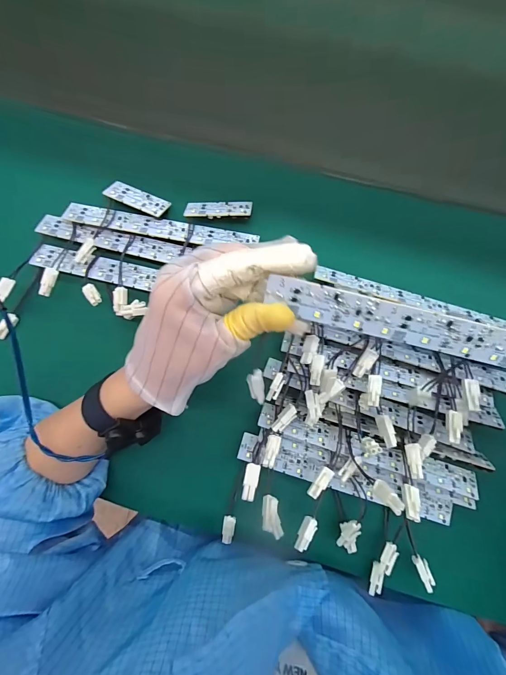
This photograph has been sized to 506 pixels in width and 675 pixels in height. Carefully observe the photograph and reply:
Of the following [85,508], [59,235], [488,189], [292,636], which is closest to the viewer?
[292,636]

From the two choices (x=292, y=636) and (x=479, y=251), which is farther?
(x=479, y=251)

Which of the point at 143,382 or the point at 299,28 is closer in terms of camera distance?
the point at 143,382

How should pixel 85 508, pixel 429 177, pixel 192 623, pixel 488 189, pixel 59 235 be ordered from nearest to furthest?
1. pixel 192 623
2. pixel 85 508
3. pixel 59 235
4. pixel 488 189
5. pixel 429 177

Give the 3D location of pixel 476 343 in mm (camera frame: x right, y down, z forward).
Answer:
(128, 3, 190)

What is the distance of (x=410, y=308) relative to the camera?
0.606 feet

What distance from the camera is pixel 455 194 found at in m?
0.431

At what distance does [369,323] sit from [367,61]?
0.457m

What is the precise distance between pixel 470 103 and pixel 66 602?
2.072 ft

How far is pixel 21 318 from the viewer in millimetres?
338

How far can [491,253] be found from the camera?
333 mm

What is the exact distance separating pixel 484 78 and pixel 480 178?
112mm

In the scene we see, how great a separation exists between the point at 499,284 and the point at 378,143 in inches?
10.68

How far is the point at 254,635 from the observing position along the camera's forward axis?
0.571ft

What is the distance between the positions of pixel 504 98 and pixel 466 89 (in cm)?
4.7

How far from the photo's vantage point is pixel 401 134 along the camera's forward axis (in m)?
0.461

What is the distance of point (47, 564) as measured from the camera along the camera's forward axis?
0.788 feet

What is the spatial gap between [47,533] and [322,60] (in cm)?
63.3

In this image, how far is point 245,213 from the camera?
31.7cm

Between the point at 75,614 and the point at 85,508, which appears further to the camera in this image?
the point at 85,508

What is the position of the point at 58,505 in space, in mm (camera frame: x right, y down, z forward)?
(-153, 132, 262)

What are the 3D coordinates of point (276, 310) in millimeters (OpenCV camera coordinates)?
(13, -15, 186)

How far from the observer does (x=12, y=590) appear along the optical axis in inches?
8.45
